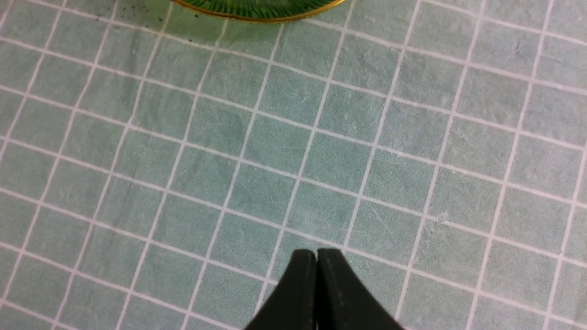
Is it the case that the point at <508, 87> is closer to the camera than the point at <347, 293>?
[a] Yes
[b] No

b

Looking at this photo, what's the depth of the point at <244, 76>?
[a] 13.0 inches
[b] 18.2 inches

a

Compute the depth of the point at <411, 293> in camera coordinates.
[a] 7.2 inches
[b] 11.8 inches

b

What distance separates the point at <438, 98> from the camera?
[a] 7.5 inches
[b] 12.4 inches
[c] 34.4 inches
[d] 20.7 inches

b

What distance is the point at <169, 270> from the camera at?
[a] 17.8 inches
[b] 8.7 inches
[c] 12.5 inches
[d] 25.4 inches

c

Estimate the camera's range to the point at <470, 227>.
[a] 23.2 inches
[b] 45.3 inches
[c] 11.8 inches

c

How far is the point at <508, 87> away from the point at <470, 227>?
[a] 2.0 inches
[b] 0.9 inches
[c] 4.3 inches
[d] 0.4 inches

c

